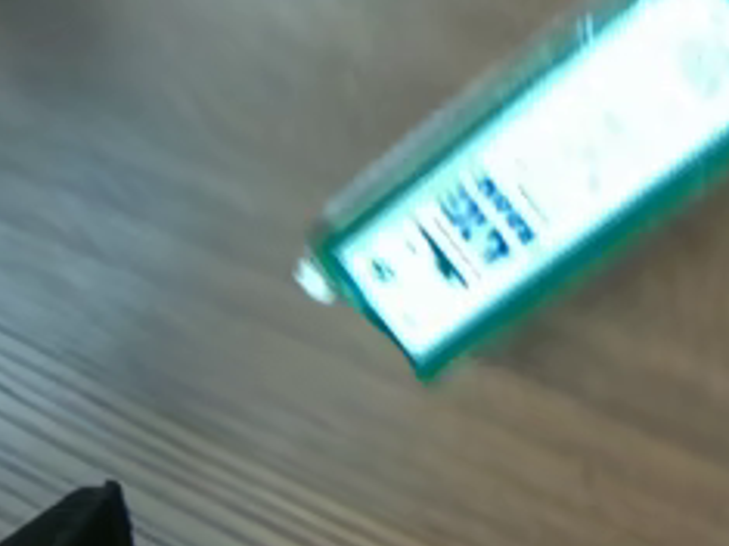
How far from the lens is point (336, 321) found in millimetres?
222

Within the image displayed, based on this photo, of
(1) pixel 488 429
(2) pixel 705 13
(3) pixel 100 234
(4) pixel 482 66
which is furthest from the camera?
(3) pixel 100 234

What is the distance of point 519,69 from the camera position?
18.8 centimetres

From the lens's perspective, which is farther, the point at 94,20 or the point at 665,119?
the point at 94,20

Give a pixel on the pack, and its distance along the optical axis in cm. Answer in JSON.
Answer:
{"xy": [572, 147], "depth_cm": 16.0}

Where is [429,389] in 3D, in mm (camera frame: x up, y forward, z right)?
(-24, 218, 14)

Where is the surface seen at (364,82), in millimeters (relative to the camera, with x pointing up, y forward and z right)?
(39, 201, 0)

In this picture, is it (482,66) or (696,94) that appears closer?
(696,94)

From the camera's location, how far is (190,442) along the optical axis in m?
0.248

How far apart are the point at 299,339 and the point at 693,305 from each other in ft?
0.281

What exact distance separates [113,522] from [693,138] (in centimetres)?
10.4

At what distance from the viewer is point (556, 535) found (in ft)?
0.716

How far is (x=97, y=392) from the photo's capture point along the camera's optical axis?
0.254m

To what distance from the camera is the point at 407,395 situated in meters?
0.221

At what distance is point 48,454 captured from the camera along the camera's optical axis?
0.876 ft

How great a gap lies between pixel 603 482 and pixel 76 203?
134 mm

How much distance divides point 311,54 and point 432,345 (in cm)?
6.5

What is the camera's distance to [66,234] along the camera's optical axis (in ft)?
0.795
